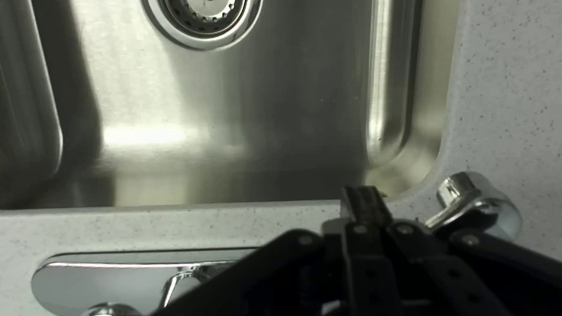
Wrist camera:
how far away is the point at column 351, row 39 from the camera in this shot 40.0 centimeters.
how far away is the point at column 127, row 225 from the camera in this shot 30.3 centimeters.
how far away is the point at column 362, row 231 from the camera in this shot 12.6 centimeters.
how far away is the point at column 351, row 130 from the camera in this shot 42.6 centimeters.
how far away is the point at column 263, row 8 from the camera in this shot 39.7 centimeters.
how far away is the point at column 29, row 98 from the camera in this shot 39.5 centimeters.
